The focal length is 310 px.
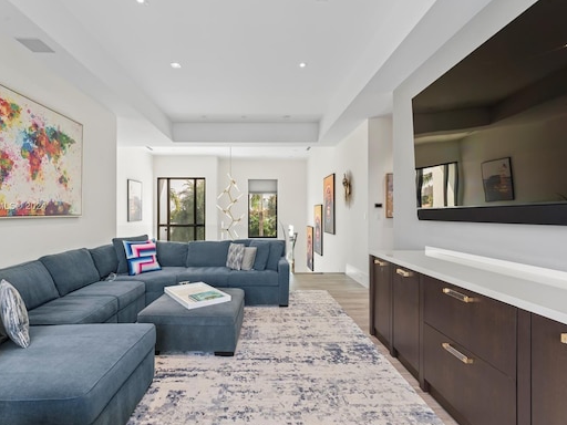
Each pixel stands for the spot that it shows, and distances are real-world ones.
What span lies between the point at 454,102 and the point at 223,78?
265cm

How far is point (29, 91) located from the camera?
264 centimetres

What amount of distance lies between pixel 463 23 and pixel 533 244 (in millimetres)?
1590

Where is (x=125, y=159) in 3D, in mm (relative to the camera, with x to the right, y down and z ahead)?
(-3450, -1149, 6453)

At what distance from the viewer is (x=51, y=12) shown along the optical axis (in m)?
2.25

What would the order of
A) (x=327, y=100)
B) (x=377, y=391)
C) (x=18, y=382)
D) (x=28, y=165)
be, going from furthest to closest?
(x=327, y=100), (x=28, y=165), (x=377, y=391), (x=18, y=382)

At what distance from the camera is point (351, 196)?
5580 mm

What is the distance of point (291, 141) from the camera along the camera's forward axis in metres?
5.99

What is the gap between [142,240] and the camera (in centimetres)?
431

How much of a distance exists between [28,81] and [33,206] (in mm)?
1147

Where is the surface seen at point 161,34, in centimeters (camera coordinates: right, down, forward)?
(-117, -170, 283)

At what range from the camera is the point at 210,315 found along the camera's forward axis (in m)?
2.62

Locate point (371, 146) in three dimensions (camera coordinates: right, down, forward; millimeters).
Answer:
(1305, -996, 4754)

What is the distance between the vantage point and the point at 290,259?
8.13 metres

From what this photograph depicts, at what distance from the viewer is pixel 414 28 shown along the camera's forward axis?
2.28 m

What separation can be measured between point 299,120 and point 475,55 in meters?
3.84

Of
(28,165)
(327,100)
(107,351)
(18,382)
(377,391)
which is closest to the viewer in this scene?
(18,382)

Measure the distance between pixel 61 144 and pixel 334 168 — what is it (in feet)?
16.2

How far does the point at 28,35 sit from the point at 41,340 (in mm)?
2290

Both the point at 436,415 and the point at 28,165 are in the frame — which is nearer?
the point at 436,415

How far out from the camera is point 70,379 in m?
1.40

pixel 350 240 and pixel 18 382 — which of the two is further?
pixel 350 240

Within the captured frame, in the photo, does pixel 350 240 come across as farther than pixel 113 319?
Yes
